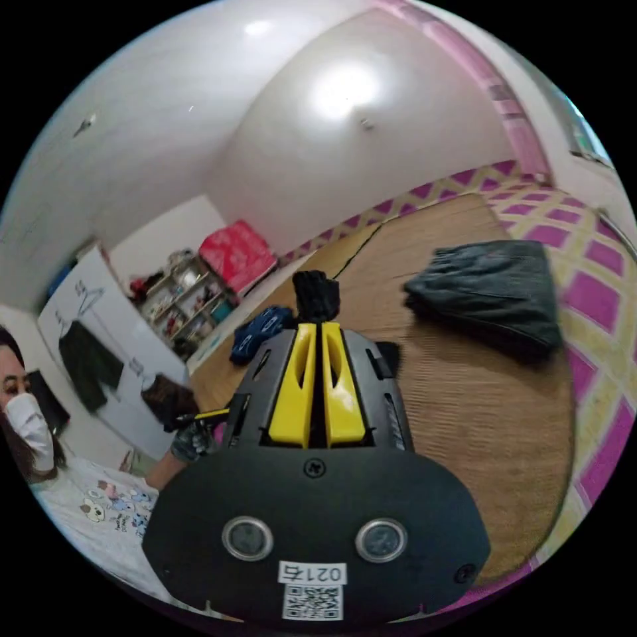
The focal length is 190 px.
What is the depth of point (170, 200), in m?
1.944
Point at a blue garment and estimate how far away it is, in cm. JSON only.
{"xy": [275, 319], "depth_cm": 78.3}
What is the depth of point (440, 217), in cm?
88.6
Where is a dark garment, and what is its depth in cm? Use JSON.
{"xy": [481, 286], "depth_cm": 27.3}
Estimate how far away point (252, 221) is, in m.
2.532
